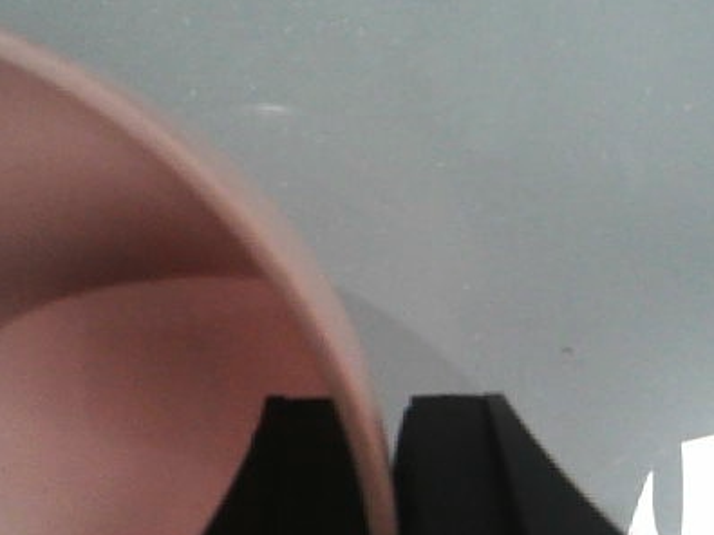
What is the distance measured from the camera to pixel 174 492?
15.8 centimetres

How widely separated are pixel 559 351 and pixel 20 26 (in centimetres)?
12.7

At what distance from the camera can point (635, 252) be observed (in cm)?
16.9

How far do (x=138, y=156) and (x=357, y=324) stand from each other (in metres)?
0.060

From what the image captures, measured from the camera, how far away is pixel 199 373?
0.155 m

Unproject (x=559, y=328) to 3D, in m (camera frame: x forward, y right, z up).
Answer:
(0.172, 0.039, -0.012)

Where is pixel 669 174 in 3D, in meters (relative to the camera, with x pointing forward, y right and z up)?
(0.166, 0.059, 0.018)

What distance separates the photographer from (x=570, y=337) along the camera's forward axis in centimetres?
17.2

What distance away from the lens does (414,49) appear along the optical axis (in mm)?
167

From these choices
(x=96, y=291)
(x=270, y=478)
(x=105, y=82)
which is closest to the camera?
(x=270, y=478)

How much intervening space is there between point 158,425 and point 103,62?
74 mm

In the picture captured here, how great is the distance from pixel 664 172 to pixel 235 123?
0.083 meters

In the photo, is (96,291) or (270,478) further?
(96,291)

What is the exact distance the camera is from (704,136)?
165mm

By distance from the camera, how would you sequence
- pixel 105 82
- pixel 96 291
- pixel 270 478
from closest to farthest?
pixel 270 478, pixel 96 291, pixel 105 82

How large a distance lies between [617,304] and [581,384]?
17 mm

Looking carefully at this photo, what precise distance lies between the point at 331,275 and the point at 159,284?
0.037 m

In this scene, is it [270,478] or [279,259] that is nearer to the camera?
[270,478]

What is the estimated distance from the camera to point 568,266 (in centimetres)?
17.0

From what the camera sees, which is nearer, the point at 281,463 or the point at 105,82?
the point at 281,463

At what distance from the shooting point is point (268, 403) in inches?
4.34

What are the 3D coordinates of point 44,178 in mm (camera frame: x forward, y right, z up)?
(138, -48, 14)

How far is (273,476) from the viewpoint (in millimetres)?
93
